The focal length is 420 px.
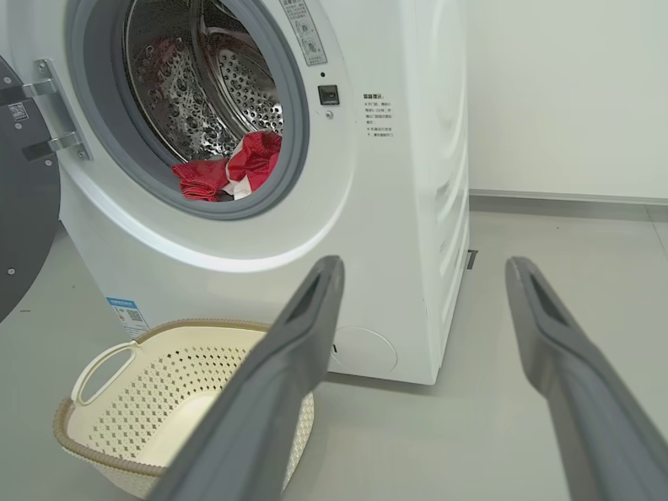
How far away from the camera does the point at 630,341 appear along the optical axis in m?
0.647

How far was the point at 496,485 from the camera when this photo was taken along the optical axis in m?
0.509

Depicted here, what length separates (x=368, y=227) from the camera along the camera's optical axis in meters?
0.508

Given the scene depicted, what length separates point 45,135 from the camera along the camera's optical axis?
0.590 m

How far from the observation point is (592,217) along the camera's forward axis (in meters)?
0.988

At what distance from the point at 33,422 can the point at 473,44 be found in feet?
3.581

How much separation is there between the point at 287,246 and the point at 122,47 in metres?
0.364

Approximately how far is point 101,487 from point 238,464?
0.715 meters

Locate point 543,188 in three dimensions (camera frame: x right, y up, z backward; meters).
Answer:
(0.528, 0.156, -0.987)

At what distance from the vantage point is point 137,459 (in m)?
0.653

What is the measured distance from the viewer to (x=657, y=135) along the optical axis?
0.807 m

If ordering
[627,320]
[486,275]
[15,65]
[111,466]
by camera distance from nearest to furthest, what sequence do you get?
[111,466], [15,65], [627,320], [486,275]

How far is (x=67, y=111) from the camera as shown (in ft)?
2.004

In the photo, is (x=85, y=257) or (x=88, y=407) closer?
(x=88, y=407)

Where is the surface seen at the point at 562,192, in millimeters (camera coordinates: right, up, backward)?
(571, 144, -972)

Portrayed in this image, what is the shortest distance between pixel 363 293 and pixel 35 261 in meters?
0.431

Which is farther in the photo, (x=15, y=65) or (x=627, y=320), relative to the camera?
(x=627, y=320)

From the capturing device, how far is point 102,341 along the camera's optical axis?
92.4cm

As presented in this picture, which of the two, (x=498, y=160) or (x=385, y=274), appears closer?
(x=385, y=274)

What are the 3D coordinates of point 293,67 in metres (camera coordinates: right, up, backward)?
(-0.043, 0.196, -0.451)

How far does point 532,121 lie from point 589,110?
0.125 metres

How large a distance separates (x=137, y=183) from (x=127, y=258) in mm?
136

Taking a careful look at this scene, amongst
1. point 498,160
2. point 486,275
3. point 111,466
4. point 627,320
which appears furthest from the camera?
point 498,160
